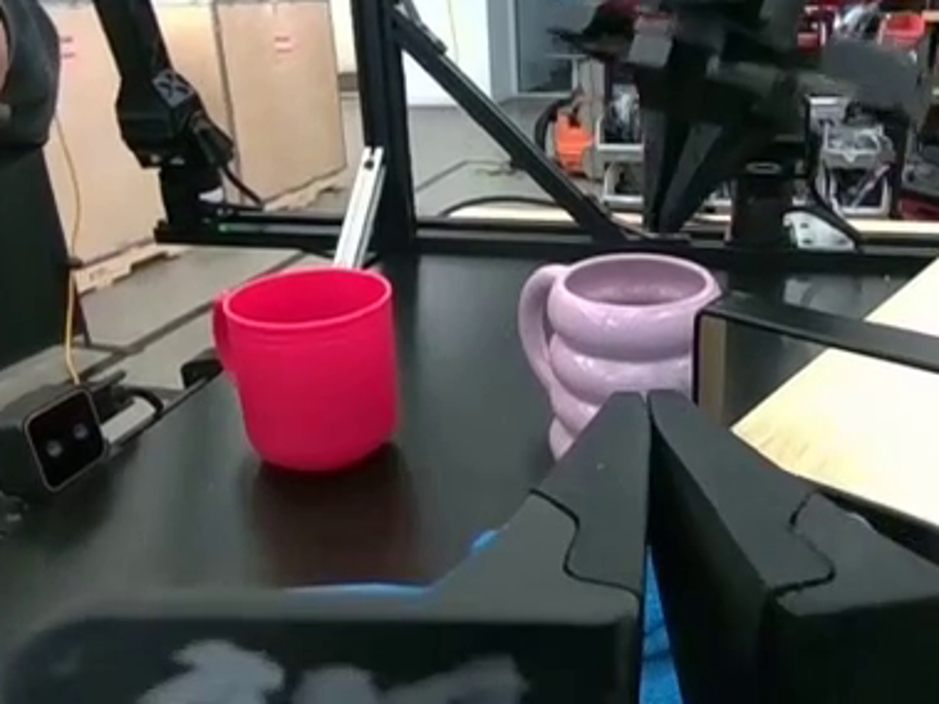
1. When the red mug at (x=298, y=370) is spotted after the lilac mug at (x=605, y=318) during a straight side-to-side glance across the photo, toward which side, left or right, is the glance moving?
left
2. If every pixel's x is replaced by image width minus x, does the lilac mug at (x=605, y=318) then sit to the right or left of the red mug at (x=298, y=370)?
left
